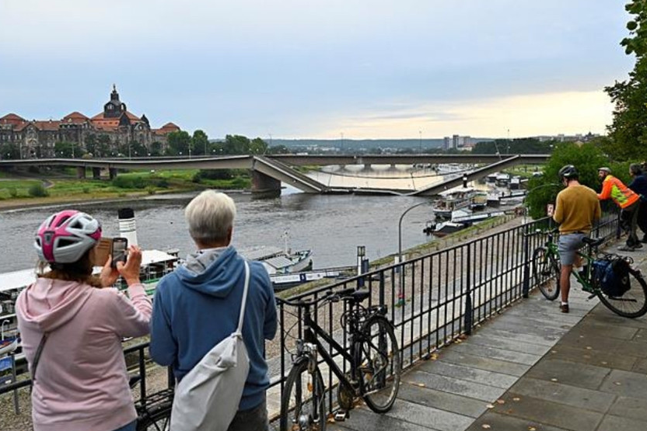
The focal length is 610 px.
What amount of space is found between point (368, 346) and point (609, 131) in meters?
31.7

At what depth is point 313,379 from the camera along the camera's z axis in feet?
13.2

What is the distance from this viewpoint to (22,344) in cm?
254

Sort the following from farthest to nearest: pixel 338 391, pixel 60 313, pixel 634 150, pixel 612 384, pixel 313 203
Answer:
1. pixel 313 203
2. pixel 634 150
3. pixel 612 384
4. pixel 338 391
5. pixel 60 313

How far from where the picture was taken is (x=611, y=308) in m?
7.74

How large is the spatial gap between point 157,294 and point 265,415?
0.84 meters

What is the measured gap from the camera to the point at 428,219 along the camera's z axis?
62.6 m

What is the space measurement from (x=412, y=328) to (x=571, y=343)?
1.91m

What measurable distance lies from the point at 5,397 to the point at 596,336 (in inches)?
625

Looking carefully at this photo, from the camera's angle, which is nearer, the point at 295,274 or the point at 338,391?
the point at 338,391

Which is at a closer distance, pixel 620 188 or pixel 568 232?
pixel 568 232

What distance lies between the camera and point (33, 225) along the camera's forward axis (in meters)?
54.3

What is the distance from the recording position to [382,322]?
4.84m

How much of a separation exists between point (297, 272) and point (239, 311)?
99.5 ft

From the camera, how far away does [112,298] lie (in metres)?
2.46

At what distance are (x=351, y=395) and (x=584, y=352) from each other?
3111 millimetres

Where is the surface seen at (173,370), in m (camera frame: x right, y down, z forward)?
(-0.71, 0.73, 2.88)

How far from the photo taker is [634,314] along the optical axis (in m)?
7.57

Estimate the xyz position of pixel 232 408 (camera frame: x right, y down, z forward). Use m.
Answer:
(-0.40, 0.84, 2.67)

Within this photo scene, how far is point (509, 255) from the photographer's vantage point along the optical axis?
899 centimetres

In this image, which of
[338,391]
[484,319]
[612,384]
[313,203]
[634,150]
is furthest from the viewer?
[313,203]

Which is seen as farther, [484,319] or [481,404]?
[484,319]

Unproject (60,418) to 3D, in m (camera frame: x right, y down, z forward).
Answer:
(-1.04, 0.80, 2.42)
